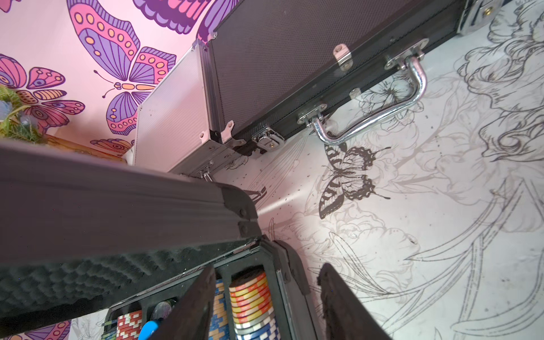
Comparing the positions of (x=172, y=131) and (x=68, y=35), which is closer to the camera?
(x=172, y=131)

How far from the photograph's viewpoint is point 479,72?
6.29 inches

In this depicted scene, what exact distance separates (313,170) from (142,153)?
1.020 ft

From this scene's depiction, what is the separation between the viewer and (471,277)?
13.5cm

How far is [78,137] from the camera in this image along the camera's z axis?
20.70 inches

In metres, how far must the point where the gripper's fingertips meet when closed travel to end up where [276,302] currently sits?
0.081

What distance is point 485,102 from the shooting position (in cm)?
15.3

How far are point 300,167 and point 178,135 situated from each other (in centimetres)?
19.0

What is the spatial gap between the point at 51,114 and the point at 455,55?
741 mm

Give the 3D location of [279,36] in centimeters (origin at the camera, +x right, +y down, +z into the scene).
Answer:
(1.4, -13.8, 21.7)

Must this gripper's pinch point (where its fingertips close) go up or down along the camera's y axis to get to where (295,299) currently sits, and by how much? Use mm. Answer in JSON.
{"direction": "down", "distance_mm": 53}

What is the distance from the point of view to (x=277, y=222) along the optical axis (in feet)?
0.756

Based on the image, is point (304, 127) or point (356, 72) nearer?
point (356, 72)

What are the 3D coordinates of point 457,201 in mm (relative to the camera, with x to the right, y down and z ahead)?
(148, 25, 148)

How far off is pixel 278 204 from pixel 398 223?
0.122 m

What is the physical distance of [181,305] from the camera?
0.225ft

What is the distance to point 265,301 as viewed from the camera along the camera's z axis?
155 millimetres

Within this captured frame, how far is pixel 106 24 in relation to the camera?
33.3cm

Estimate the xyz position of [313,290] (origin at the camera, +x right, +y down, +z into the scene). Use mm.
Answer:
(46, 115, 190)

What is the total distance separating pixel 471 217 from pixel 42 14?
1.974ft

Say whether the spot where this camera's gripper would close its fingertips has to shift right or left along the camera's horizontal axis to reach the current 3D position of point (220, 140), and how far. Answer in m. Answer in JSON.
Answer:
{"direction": "left", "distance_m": 0.064}

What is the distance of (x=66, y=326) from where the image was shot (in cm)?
53.6

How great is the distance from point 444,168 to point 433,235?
0.052 metres

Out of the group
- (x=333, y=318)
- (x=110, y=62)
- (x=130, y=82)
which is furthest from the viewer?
(x=130, y=82)

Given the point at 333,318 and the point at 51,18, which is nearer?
the point at 333,318

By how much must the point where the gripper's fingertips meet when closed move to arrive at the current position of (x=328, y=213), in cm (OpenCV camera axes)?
(6.3, -0.5, 10.5)

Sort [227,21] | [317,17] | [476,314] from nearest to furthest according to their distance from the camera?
[476,314] < [317,17] < [227,21]
